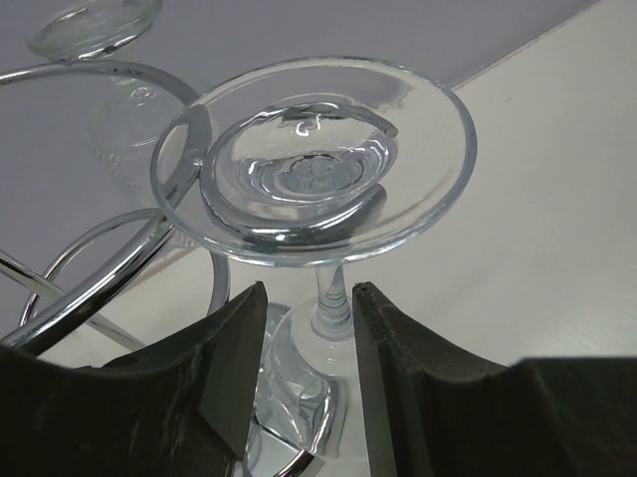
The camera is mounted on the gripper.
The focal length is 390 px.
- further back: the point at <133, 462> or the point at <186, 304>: the point at <186, 304>
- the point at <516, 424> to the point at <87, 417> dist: 0.05 m
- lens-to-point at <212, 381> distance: 0.08 m
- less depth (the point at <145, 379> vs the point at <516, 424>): the point at <516, 424>
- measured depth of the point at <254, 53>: 0.32 m
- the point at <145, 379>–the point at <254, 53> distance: 0.32 m
